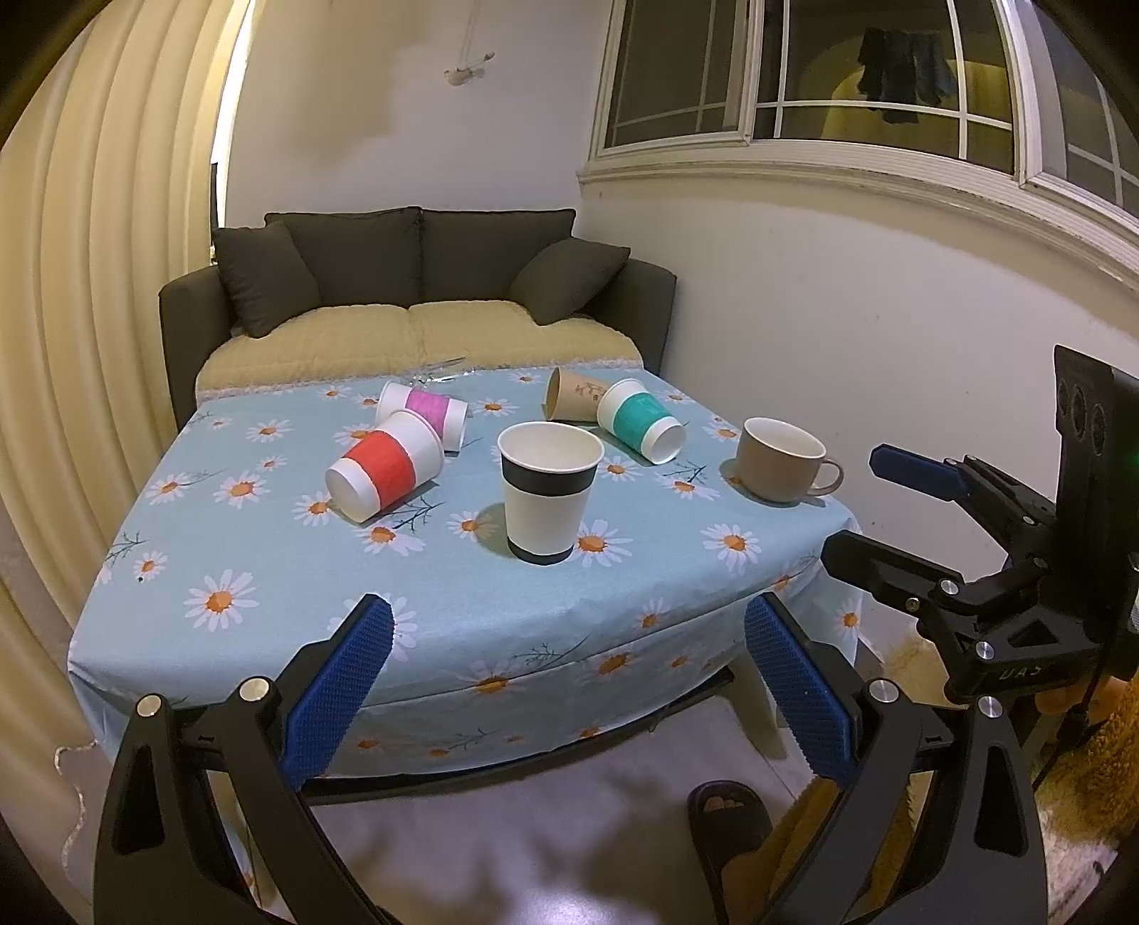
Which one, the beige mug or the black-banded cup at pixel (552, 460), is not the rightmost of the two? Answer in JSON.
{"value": "the black-banded cup"}
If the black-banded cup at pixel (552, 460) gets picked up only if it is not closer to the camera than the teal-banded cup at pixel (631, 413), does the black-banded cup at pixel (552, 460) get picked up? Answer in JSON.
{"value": "no"}
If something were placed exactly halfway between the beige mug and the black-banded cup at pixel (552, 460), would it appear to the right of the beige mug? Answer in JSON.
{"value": "no"}
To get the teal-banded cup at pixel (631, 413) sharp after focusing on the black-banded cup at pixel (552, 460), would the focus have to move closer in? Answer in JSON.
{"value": "no"}
